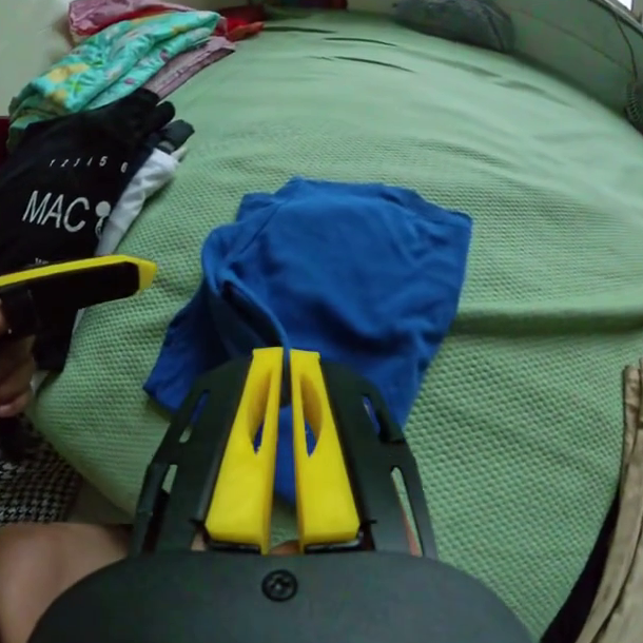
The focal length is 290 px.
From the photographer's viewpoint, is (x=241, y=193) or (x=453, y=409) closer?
(x=453, y=409)

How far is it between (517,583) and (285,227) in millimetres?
418

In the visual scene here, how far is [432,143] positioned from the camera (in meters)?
0.395

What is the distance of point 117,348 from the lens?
292 mm

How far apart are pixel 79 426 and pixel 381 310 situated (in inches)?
14.66

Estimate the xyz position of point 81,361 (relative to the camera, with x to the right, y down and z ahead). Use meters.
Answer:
(-0.303, 0.041, 0.292)

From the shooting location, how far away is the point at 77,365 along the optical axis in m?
0.290

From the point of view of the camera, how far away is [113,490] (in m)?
0.246

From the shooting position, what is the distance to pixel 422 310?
0.843 ft

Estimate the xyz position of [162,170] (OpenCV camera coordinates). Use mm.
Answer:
(-214, -219, 350)

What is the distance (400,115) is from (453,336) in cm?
39.9

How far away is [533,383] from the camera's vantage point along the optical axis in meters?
0.248

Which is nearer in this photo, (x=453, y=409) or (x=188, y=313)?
(x=453, y=409)

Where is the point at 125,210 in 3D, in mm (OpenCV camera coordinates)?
(-256, -158, 329)

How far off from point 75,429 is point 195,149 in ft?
1.502

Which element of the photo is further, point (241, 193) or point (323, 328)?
point (241, 193)

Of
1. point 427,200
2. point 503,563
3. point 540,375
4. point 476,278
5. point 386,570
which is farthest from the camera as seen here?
point 427,200

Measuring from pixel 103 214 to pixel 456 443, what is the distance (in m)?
0.455

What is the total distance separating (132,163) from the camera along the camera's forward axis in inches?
11.96

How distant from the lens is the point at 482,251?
12.45 inches

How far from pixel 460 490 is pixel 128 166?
505 millimetres

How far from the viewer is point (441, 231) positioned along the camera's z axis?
0.293 m

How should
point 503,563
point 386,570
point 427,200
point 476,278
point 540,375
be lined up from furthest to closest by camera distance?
point 427,200 → point 476,278 → point 540,375 → point 503,563 → point 386,570
